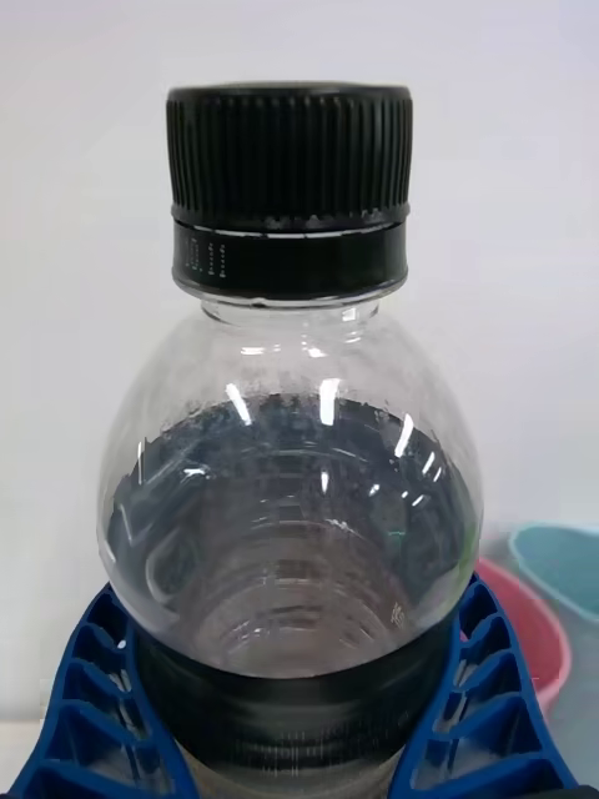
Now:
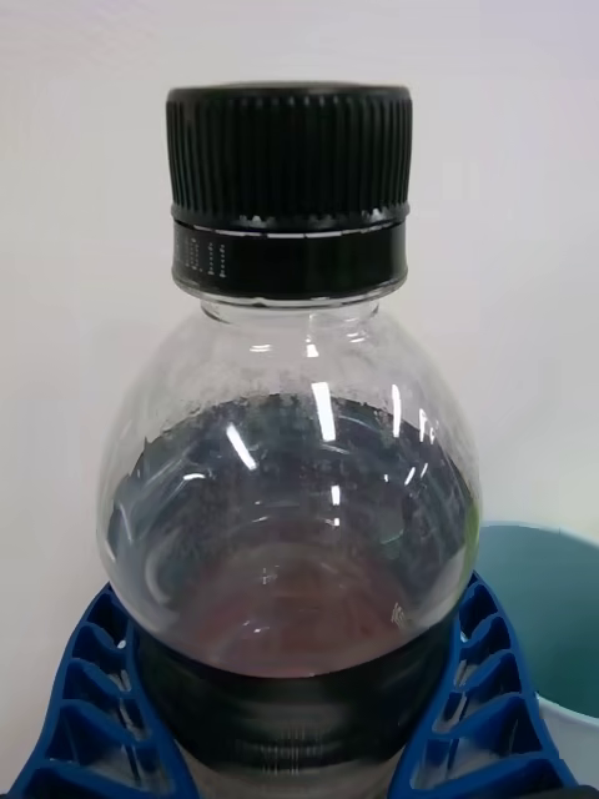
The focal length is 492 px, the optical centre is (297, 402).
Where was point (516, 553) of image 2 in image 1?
[577, 561]
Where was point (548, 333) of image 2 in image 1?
out of view
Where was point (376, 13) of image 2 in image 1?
[528, 163]
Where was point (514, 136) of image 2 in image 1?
out of view
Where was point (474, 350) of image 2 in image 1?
[564, 387]
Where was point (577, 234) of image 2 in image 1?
out of view
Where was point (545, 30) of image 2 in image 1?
out of view
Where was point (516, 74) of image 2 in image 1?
out of view
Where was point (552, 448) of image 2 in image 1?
out of view
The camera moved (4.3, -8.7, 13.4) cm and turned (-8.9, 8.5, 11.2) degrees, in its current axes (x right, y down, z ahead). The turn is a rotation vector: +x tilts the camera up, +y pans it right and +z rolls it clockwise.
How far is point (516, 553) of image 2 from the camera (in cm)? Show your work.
In image 1: (577, 561)
Lens distortion: small
Without the rotation = (577, 561) rotated by (8.9, -8.5, -11.2) degrees = (497, 428)
Shift in y = 428 - 553 = -125 px
Pixels from centre = 428 - 402 = 26 px
Depth = (focal length * move down - pixels from centre * move ahead) / shift = (492 * (-8.7) - 26 * 13.4) / (-125) = (-4280.4 - 348.4) / (-125) = -4628.8 / (-125) = 37.0 cm
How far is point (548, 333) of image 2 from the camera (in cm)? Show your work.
In image 1: out of view, so can't triangulate
Estimated depth ≈ 33.8 cm
